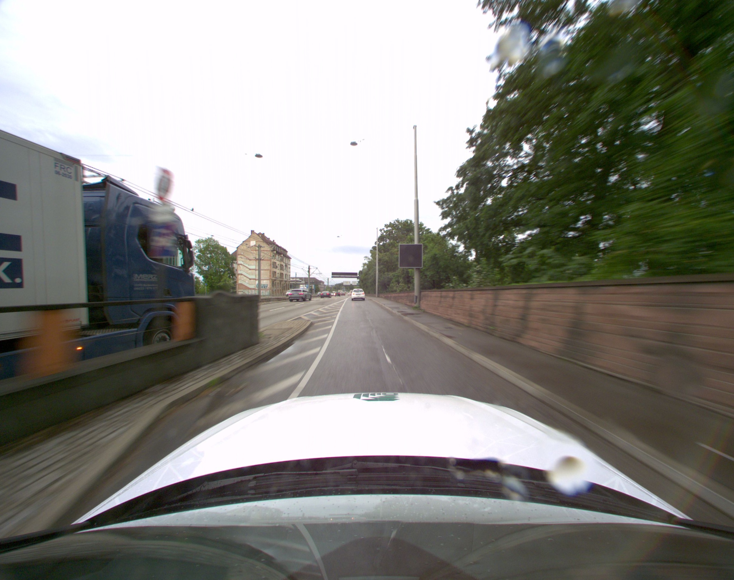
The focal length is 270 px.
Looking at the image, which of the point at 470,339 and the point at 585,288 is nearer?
the point at 585,288

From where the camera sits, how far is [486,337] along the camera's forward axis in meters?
7.60

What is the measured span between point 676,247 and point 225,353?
8.19 m

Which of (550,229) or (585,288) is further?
(550,229)

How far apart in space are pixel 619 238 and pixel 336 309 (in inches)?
614

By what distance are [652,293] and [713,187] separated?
231 cm

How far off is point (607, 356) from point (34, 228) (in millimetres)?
10178

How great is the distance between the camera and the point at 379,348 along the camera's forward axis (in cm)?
698

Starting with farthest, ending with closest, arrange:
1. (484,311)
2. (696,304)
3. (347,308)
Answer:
(347,308), (484,311), (696,304)

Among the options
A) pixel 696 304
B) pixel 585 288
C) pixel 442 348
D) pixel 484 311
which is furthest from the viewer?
pixel 484 311

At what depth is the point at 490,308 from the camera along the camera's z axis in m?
8.30

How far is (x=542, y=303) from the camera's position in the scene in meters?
5.95

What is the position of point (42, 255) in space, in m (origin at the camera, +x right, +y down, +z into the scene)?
(-6.15, -0.61, 5.13)

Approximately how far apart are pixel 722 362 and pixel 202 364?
721 cm

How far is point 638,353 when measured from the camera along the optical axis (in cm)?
384

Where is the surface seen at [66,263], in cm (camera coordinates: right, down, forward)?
(-515, -41, 463)

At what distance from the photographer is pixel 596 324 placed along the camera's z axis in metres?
4.55

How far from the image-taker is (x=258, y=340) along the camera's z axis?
23.5 ft

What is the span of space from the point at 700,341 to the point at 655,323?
53 cm

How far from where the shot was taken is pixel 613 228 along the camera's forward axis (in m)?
5.67

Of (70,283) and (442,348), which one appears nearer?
(70,283)

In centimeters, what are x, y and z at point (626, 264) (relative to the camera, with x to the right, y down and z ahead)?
(580, -54, 626)

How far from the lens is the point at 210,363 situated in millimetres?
5233
